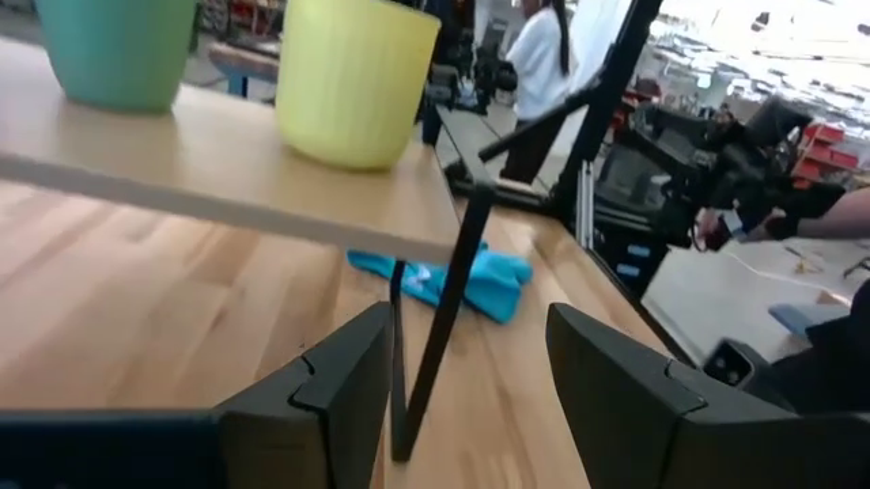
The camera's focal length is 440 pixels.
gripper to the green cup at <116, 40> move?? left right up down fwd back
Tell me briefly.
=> 177 millimeters left, 80 millimeters up and 151 millimeters forward to reach the green cup at <116, 40>.
